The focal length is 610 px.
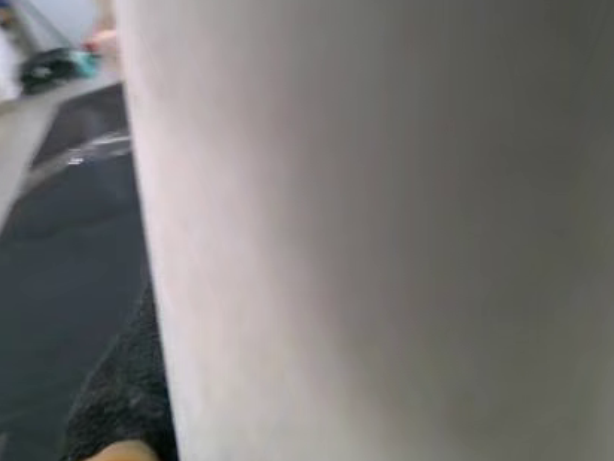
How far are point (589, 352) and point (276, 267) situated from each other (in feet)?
0.089

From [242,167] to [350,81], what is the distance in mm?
11

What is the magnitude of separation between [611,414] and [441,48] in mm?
39

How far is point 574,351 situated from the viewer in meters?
0.052

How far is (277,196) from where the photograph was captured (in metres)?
0.046

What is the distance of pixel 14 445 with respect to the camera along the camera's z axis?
15.17 inches

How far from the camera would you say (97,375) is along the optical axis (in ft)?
0.240

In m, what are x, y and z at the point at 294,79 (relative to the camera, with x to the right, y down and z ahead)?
(-0.001, -0.011, 0.042)

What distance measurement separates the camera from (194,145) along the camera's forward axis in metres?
0.049

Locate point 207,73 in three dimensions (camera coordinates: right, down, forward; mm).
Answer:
(-8, -12, 45)

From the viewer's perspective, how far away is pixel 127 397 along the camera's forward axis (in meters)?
0.067

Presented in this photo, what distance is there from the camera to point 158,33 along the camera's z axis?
0.046 metres

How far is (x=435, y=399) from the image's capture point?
0.053m

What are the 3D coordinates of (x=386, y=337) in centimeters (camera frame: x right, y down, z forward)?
(0.6, 0.9, 5.0)

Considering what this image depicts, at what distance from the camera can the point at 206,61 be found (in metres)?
0.044

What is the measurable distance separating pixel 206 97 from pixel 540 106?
24 millimetres

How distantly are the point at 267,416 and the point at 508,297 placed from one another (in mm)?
25

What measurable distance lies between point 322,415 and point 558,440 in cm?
2.2
